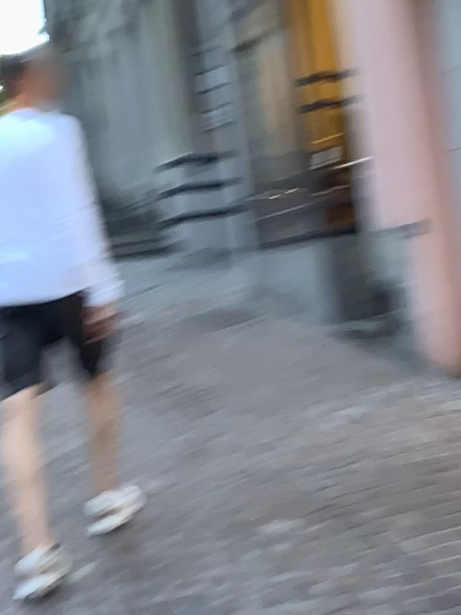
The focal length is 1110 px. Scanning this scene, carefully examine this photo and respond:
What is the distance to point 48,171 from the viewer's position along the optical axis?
3.71 metres

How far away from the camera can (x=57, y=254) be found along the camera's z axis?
12.2 ft

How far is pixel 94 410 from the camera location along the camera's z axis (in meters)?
4.30

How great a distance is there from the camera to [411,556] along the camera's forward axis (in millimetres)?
3650

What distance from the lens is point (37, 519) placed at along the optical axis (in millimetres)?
3848

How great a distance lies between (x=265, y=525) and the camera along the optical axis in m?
4.04
